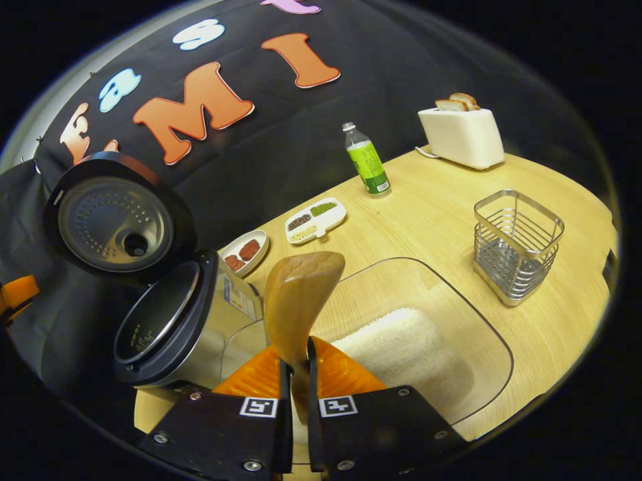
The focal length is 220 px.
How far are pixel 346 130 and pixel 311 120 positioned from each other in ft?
0.785

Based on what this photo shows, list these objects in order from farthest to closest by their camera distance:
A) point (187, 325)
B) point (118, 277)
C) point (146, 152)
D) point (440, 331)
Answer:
point (146, 152) → point (118, 277) → point (440, 331) → point (187, 325)

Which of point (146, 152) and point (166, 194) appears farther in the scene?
point (146, 152)

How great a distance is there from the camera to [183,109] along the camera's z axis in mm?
429

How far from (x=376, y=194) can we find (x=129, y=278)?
1.810ft

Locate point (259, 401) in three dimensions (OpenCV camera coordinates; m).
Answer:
(-0.022, 0.073, 0.059)

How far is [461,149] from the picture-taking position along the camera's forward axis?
14.36 inches

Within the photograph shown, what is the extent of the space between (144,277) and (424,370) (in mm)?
442

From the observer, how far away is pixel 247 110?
19.61 inches

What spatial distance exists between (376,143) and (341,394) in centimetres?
73.6

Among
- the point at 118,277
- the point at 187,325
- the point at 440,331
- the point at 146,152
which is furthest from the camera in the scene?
the point at 146,152

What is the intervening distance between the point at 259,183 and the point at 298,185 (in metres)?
0.129

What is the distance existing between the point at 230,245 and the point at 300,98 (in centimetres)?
56.6

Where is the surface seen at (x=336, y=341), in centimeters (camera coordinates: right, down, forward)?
(2.2, 14.2, 23.9)

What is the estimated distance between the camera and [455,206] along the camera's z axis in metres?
0.334

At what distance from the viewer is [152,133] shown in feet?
1.445

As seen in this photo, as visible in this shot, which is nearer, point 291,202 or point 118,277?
point 118,277

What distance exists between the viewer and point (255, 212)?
70.3cm

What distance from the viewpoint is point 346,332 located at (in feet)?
0.817

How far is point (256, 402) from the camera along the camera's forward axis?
5.8cm

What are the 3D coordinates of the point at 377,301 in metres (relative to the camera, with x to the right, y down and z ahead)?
(0.077, 0.091, 0.266)

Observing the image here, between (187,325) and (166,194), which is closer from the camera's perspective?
(187,325)

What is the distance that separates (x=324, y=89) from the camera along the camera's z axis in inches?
19.67
